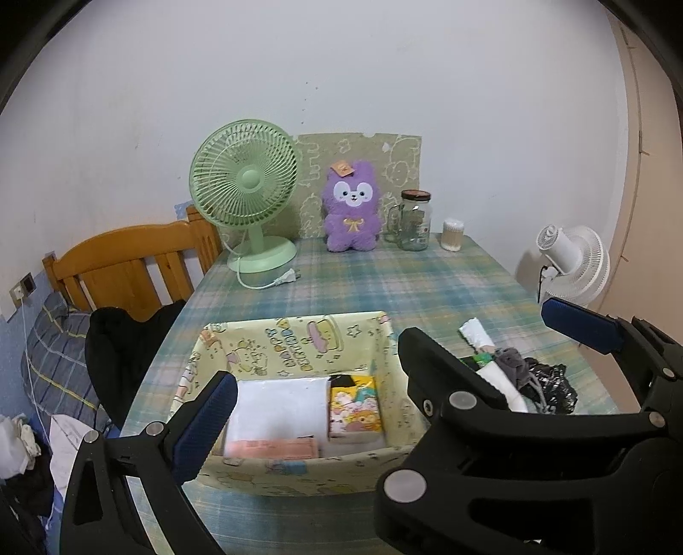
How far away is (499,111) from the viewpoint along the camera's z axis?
514mm

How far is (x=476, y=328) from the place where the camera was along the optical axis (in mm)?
360

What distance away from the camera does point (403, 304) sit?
0.447 meters

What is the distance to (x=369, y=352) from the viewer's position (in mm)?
287

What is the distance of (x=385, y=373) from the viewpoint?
236mm

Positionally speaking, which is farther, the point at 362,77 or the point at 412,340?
the point at 362,77

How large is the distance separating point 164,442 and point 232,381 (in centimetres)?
4.6

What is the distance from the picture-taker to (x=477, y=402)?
56 millimetres

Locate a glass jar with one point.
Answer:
(414, 222)

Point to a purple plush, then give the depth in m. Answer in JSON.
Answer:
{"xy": [352, 209], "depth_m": 0.578}

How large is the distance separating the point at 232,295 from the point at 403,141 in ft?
1.819

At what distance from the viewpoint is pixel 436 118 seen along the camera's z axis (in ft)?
1.773

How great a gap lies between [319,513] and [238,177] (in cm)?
49.5

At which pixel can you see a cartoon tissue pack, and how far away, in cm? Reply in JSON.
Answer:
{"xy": [354, 406], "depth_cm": 24.9}

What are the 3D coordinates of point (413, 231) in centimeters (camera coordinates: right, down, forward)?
(16.4, -15.9, 59.1)

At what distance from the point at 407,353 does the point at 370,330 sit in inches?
7.06

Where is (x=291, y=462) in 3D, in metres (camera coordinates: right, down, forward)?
(-0.034, 0.105, 0.143)

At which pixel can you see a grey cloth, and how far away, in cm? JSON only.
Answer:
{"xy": [512, 363], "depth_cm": 25.9}

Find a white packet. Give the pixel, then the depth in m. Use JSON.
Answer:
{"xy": [278, 406], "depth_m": 0.276}

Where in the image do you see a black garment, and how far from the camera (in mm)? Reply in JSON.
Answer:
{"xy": [124, 342], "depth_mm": 583}

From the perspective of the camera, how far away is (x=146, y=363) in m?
0.599

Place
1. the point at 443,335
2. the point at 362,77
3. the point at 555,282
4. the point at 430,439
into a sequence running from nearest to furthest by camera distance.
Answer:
1. the point at 430,439
2. the point at 443,335
3. the point at 362,77
4. the point at 555,282

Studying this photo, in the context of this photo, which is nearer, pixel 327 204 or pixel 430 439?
pixel 430 439
